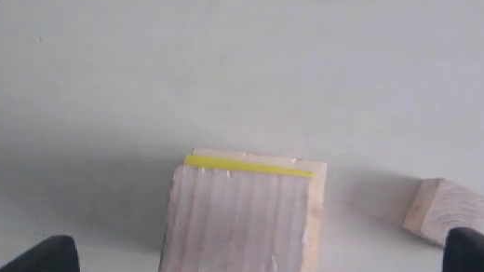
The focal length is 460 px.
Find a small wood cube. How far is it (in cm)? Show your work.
Position in the image: (444, 206)
Edges: (436, 243), (462, 187)
Size in pixels = sqrt((462 - 436)^2 + (243 - 187)^2) = 62 px
True size: about 4.0 cm
Depth = focal length * true size / size in pixels = 460 * 4.0 / 62 = 29.7 cm
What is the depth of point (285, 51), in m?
0.361
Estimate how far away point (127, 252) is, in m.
0.347
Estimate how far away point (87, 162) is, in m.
0.356
